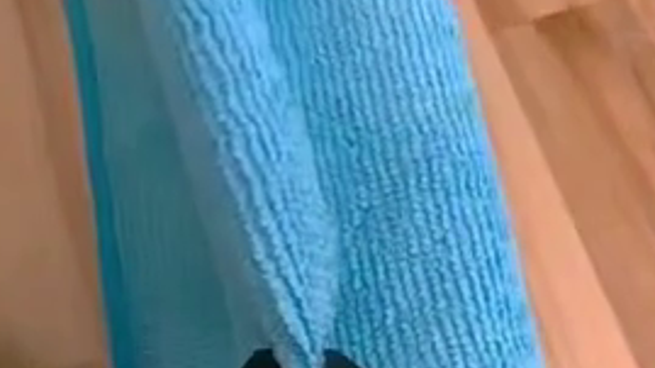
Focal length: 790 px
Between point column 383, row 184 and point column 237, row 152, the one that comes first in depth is point column 237, row 152.
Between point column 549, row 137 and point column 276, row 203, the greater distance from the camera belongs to point column 549, row 137.
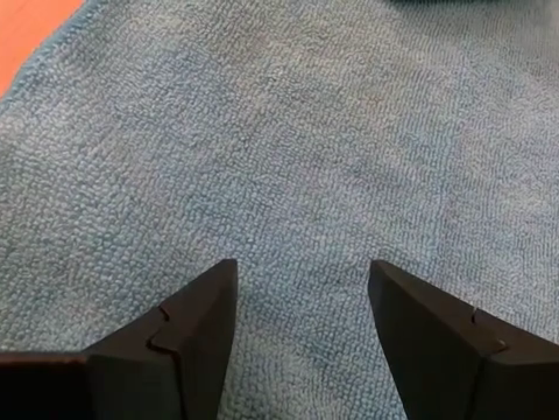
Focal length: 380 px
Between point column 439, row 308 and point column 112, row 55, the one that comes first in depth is point column 439, row 308.
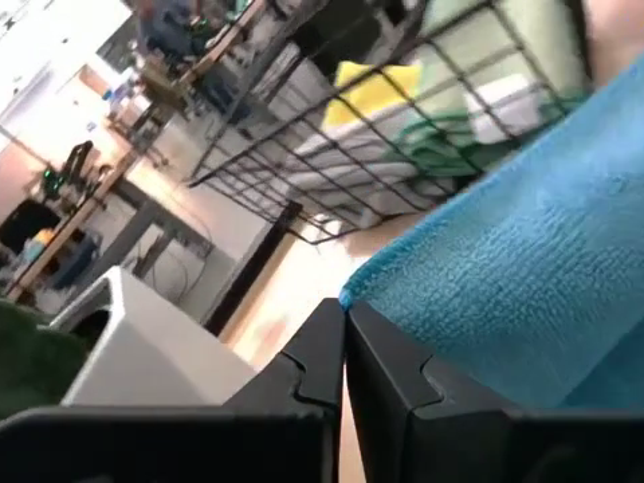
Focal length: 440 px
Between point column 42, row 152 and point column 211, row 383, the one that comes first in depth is point column 211, row 383.
